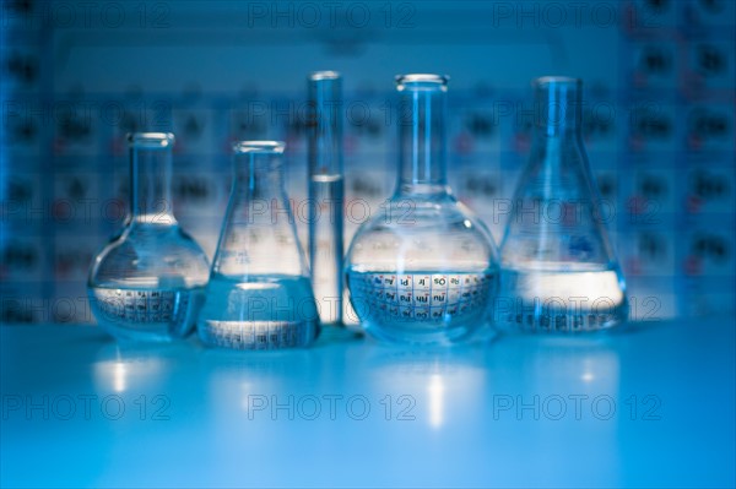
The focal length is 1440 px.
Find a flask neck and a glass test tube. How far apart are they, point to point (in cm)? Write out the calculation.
Flask neck: at (422, 134), depth: about 78.0 cm
Glass test tube: at (325, 194), depth: about 81.8 cm
Offset in the image plane: about 6.2 cm
Depth offset = 81.8 - 78.0 = 3.8 cm
Distance = sqrt(offset in the image plane^2 + depth offset^2) = sqrt(6.2^2 + 3.8^2) = 7.3 cm
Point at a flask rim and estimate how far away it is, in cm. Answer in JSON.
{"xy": [259, 147], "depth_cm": 77.1}
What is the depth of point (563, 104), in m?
0.82
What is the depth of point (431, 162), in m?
0.78
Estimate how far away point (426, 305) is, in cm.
75.1
